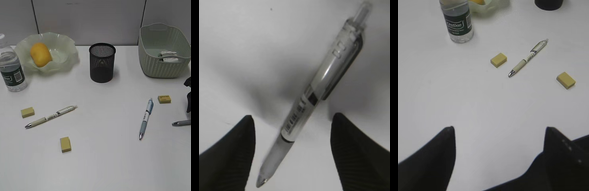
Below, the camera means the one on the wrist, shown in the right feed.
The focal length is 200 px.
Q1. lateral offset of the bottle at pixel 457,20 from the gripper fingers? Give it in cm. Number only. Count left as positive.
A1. 8.4

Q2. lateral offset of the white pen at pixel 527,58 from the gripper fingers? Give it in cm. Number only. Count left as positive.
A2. -6.9

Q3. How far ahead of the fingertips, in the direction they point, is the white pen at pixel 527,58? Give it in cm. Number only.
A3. 33.4

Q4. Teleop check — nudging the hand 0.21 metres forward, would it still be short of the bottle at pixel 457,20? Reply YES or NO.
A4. YES

